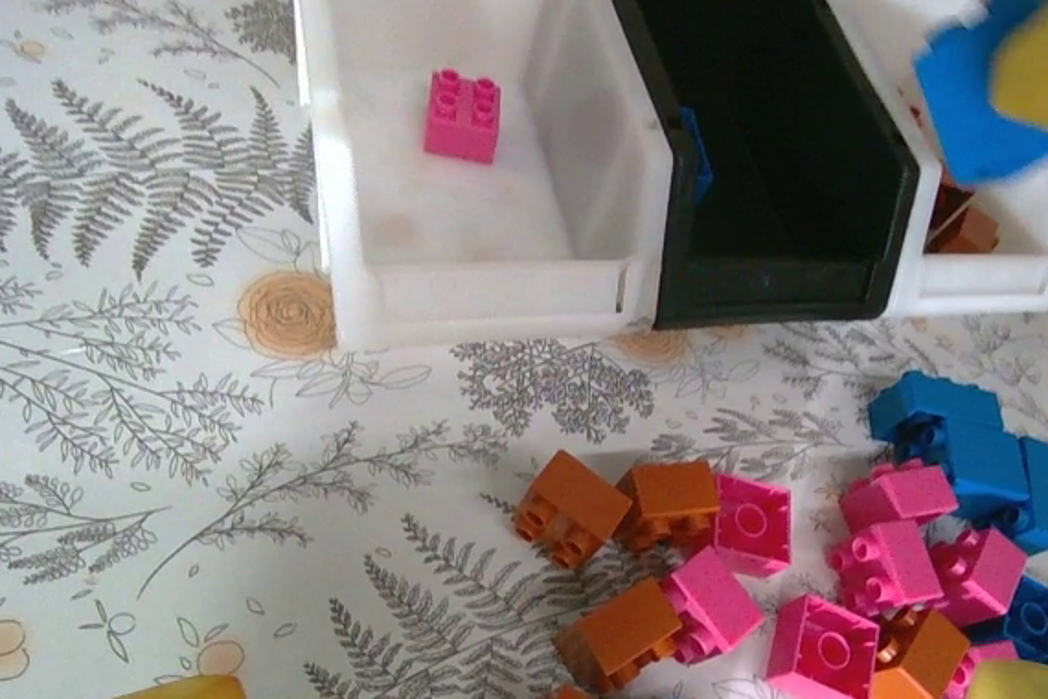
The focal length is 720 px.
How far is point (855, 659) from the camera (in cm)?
25.7
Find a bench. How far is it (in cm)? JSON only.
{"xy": [201, 497], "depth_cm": 23.5}
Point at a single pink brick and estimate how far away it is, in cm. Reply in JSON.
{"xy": [462, 114], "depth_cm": 31.7}
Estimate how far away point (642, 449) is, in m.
0.295
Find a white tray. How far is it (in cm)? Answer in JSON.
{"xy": [467, 286], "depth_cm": 25.3}
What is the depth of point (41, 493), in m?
0.221
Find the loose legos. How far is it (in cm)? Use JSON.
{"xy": [824, 655], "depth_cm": 26.1}
